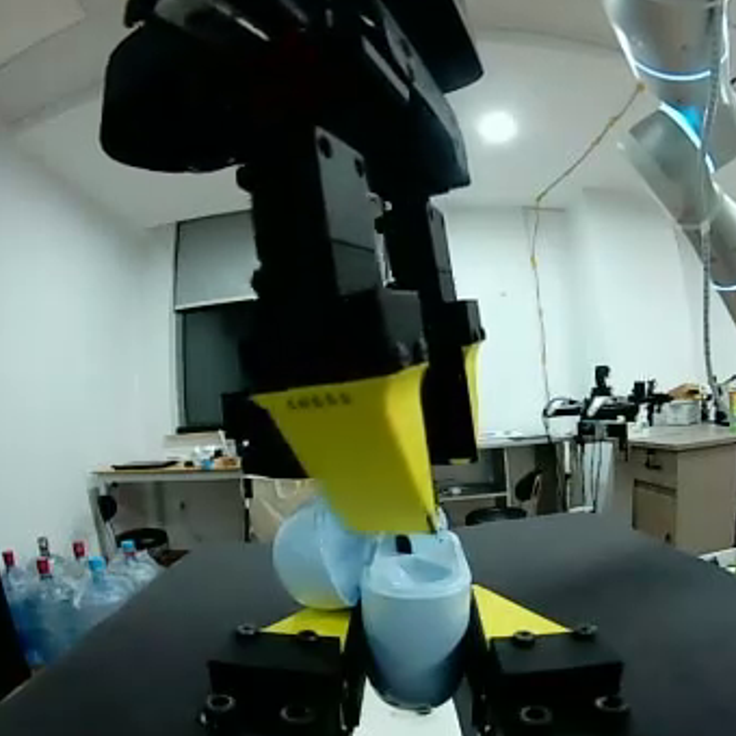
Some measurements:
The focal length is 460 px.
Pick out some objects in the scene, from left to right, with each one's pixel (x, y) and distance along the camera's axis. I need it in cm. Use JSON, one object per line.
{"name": "plastic water bottle", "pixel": [57, 611], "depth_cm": 118.4}
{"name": "plastic water bottle", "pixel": [104, 592], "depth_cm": 129.4}

